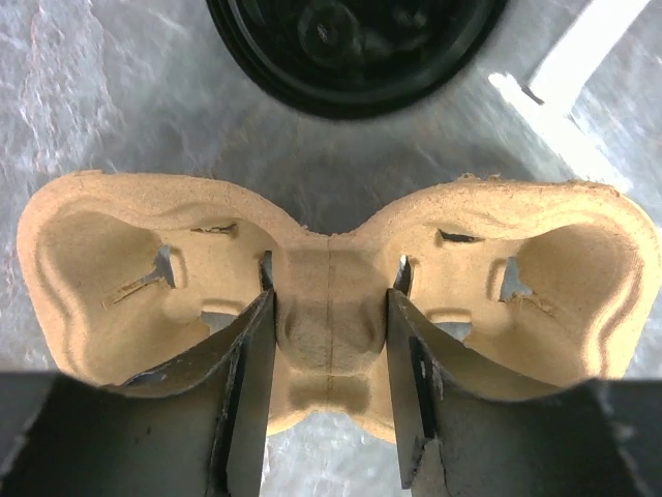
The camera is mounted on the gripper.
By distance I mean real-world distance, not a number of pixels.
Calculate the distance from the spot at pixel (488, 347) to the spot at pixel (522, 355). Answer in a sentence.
Measured point to point, the spot at pixel (488, 347) and the spot at pixel (522, 355) are 0.014 meters apart.
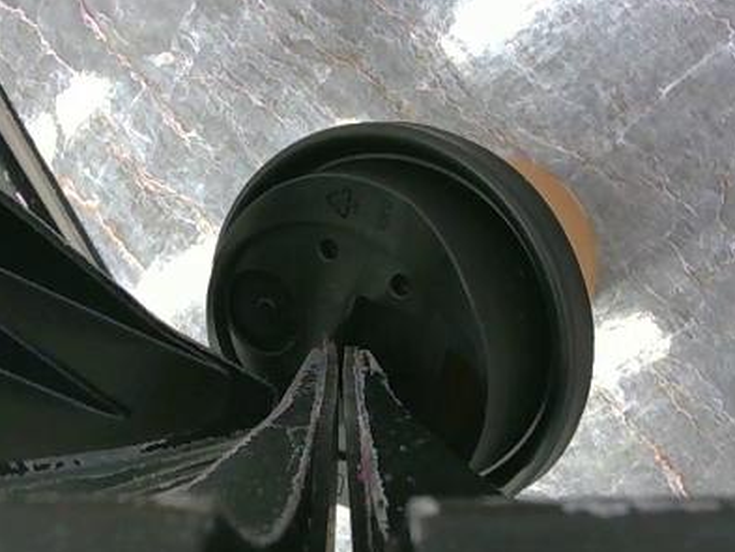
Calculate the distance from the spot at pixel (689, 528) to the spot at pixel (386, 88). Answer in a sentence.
Measured point to point, the spot at pixel (689, 528) and the spot at pixel (386, 88) are 0.224 meters apart.
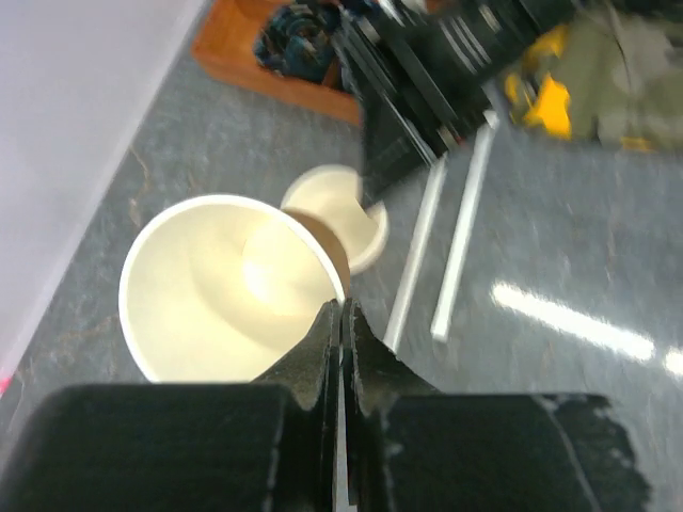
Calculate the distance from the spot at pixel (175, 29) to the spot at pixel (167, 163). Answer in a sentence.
Measured point to point, the spot at pixel (175, 29) and the spot at pixel (167, 163) are 0.179 meters apart.
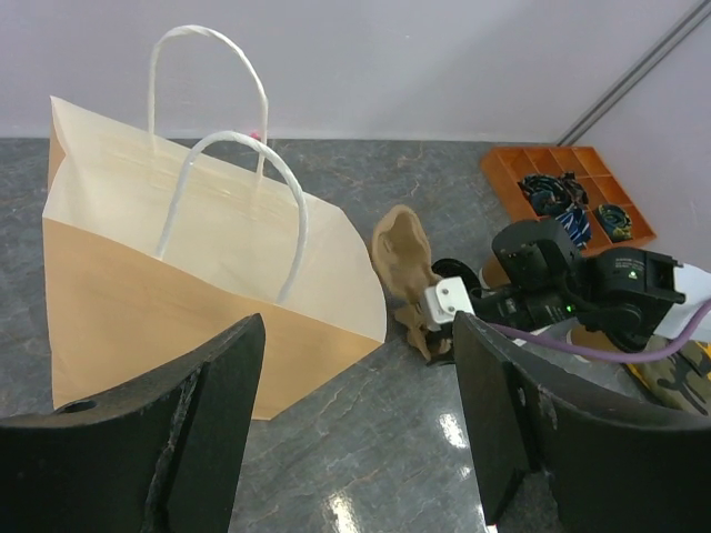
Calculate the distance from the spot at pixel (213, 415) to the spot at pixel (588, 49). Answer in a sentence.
Measured point to point, the spot at pixel (213, 415) and the spot at pixel (588, 49) are 0.975 meters apart.
